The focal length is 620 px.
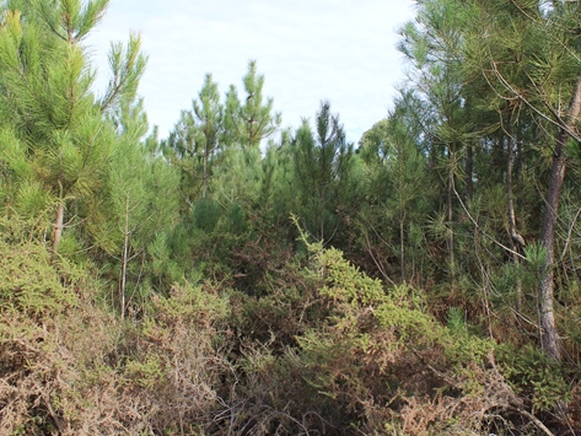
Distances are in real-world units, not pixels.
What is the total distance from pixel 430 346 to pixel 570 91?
1982 mm

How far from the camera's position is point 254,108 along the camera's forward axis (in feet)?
38.2

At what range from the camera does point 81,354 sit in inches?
174

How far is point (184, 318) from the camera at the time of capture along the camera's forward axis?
15.5 ft

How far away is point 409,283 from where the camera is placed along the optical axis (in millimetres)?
5517

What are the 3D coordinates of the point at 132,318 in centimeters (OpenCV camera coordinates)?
(-133, 84, 520)

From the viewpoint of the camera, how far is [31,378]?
4.19m

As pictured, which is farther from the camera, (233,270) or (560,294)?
(233,270)

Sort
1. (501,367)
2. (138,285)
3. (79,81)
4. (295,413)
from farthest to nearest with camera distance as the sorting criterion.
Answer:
(138,285) > (79,81) > (295,413) > (501,367)

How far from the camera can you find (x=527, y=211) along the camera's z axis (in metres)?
5.48

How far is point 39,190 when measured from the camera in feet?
16.3

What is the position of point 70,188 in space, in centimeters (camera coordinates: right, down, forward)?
(-183, -25, 515)

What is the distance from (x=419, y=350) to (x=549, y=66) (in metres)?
1.93

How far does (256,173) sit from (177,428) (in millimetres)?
5089

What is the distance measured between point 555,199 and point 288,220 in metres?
3.80

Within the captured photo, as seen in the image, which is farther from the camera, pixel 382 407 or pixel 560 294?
pixel 560 294

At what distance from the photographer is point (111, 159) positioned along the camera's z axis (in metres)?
5.36

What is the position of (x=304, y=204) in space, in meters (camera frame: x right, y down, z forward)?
(0.16, -0.15, 7.04)

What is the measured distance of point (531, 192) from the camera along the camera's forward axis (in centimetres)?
541

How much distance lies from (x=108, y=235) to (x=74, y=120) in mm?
1178

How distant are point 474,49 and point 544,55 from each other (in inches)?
18.1

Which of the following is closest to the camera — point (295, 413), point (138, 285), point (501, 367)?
point (501, 367)

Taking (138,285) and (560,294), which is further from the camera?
(138,285)
